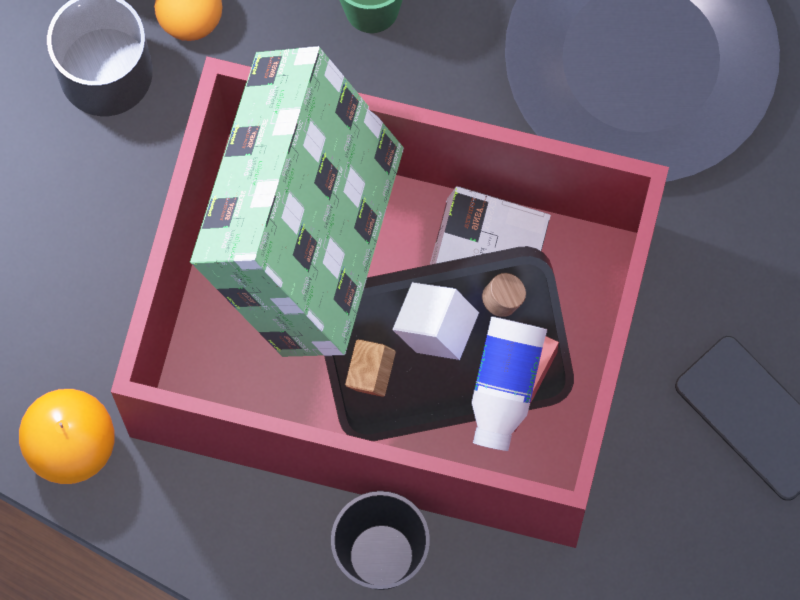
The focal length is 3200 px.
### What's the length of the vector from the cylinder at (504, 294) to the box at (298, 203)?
0.21 m.

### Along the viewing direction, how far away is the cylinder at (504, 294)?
2.68 m.

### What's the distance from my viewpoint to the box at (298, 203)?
2.59 m.

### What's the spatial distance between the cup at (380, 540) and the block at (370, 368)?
0.17 m.

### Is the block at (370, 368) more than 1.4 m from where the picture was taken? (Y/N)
Y.

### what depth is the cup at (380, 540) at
2.76 m.

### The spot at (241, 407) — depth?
2.79 m.

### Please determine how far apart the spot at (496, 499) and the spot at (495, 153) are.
0.30 m.

